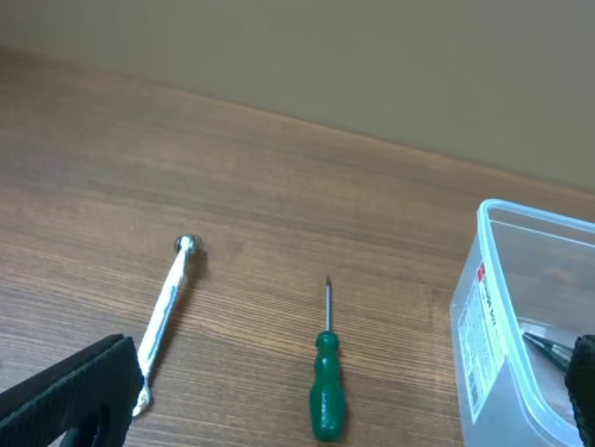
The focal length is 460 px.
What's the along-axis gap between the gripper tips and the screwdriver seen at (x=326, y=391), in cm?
11
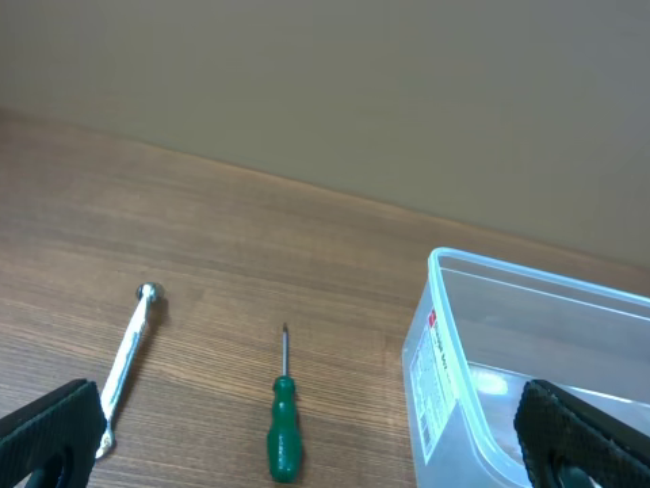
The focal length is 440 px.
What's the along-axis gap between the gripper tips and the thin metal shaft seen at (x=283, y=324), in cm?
23
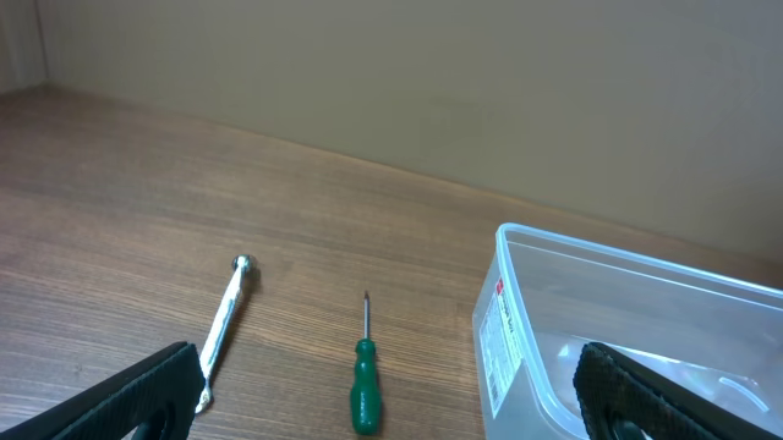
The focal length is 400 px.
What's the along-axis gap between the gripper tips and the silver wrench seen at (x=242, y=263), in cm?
21
